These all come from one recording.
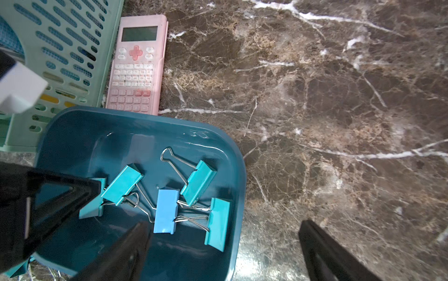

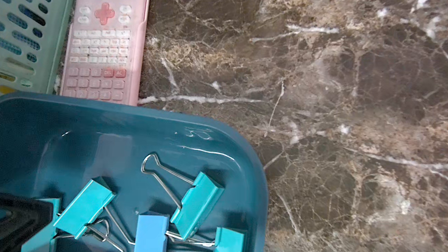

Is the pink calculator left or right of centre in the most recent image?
left
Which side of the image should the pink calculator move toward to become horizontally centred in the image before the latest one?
right
